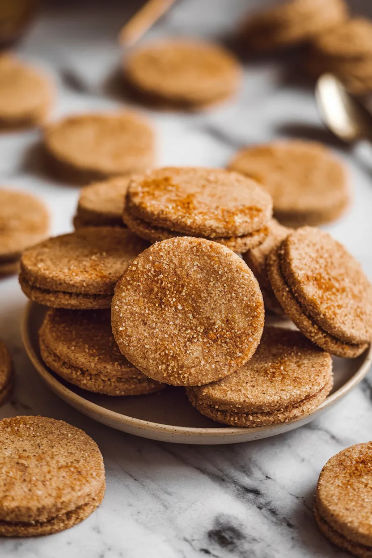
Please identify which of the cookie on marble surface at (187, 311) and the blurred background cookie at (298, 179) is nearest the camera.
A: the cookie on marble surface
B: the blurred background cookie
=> A
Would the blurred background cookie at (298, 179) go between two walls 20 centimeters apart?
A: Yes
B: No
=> A
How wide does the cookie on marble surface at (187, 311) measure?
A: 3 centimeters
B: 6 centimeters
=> B
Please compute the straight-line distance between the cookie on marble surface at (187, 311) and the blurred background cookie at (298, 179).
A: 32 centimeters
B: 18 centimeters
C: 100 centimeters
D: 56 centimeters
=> B
